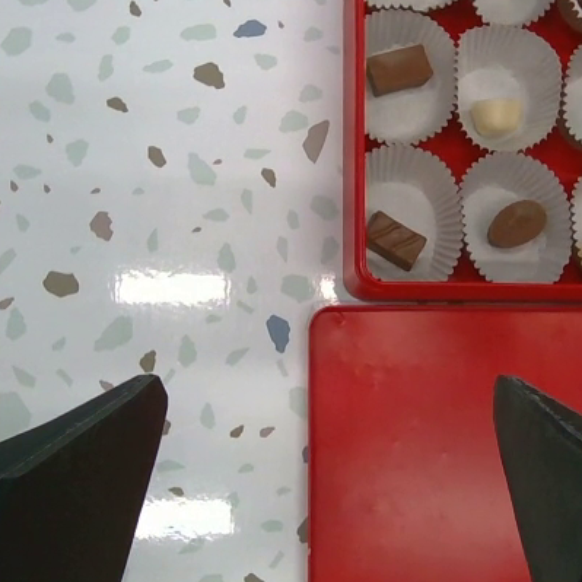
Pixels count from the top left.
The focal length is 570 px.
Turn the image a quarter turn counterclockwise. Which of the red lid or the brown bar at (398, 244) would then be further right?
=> The red lid
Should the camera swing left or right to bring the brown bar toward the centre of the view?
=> Right
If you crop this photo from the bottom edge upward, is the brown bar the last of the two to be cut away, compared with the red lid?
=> Yes
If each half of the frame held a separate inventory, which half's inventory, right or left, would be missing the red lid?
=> Left
